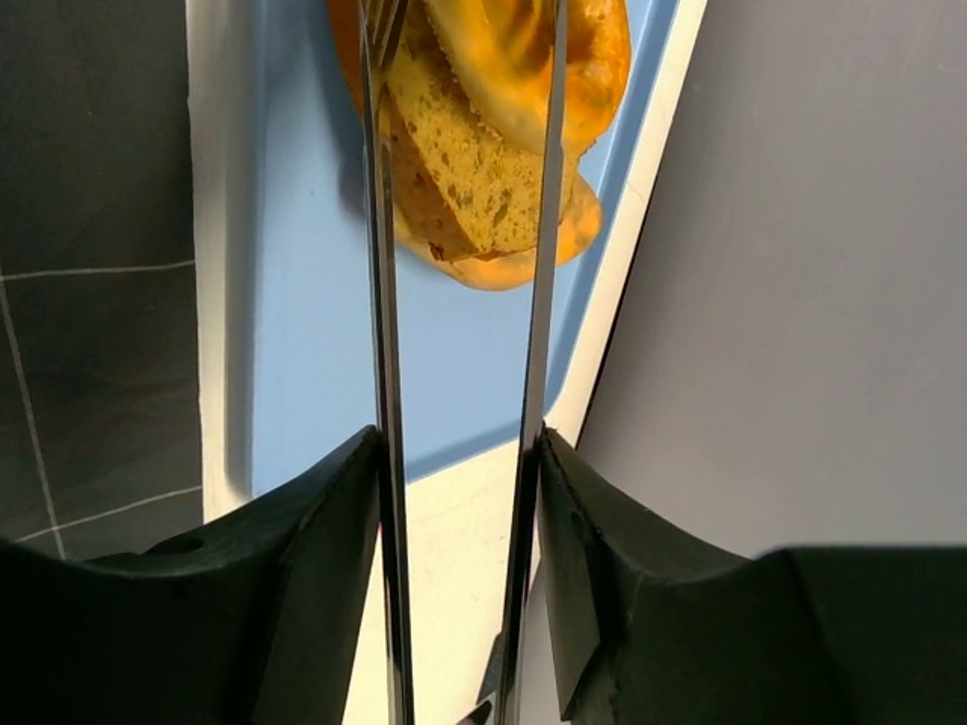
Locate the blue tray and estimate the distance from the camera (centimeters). (x=304, y=302), 24 cm
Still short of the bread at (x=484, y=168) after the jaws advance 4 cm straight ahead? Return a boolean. True
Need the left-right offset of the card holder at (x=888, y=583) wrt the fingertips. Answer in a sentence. I don't see any card holder in this image.
